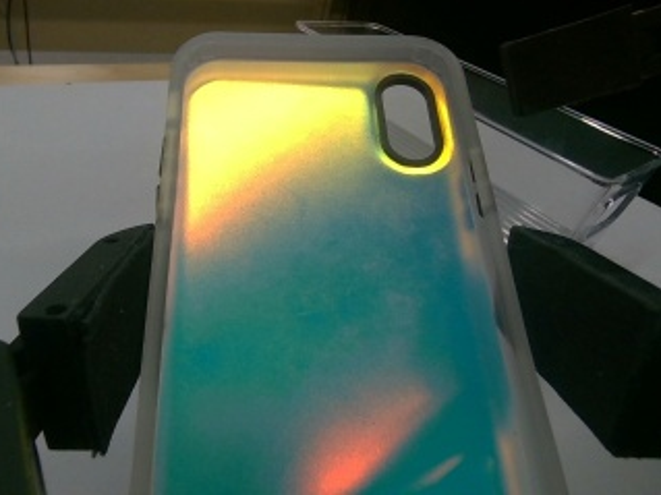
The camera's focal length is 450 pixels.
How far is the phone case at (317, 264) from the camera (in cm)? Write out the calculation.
True size ≈ 6.6 cm
Edge pixels: (154, 264), (506, 264)
Size in the image = 506 - 154 = 352 px
Depth = focal length * true size / size in the image = 450 * 6.6 / 352 = 8.4 cm
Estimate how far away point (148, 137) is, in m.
0.317
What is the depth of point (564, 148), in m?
0.302
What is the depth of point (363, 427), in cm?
7.5
